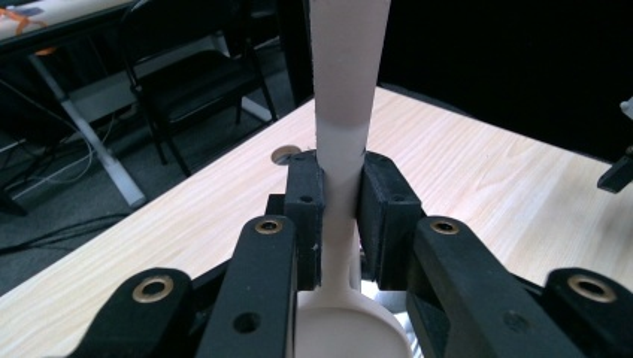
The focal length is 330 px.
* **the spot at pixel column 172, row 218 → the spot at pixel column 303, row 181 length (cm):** 40.6
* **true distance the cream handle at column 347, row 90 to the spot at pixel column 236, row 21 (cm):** 128.7
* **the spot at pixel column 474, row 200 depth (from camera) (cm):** 40.6
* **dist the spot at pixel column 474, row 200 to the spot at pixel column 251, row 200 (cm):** 29.1
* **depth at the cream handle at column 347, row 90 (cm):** 7.9
